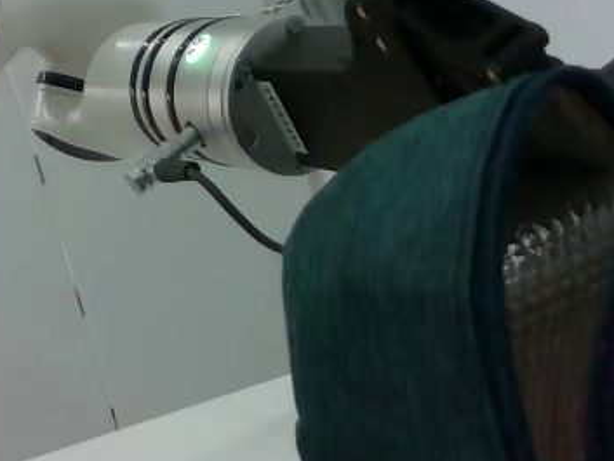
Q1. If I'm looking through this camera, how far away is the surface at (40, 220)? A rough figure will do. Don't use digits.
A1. Four feet

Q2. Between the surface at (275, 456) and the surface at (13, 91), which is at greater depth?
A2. The surface at (13, 91)

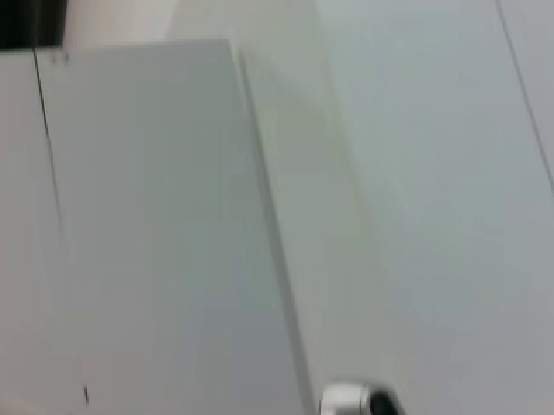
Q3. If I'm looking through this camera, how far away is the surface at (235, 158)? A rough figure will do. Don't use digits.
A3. Five feet

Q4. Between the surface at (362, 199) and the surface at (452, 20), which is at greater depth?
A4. The surface at (362, 199)

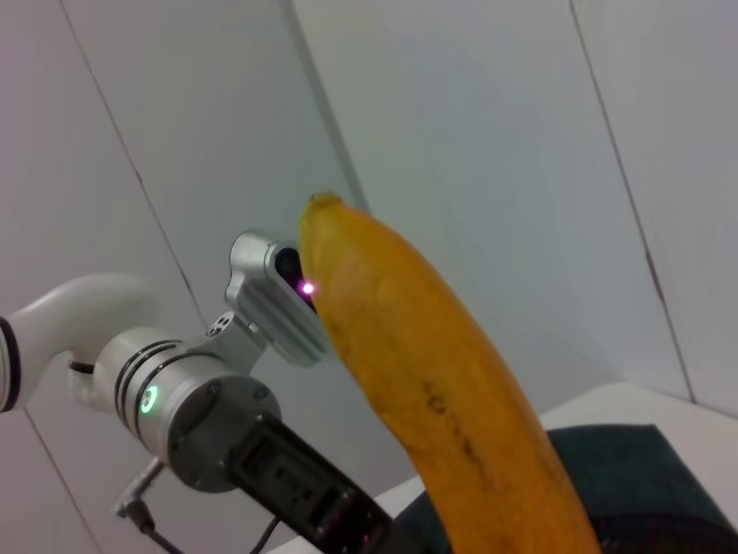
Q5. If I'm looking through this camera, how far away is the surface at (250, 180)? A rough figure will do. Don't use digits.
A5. Four feet

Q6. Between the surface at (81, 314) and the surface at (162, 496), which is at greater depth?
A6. The surface at (162, 496)

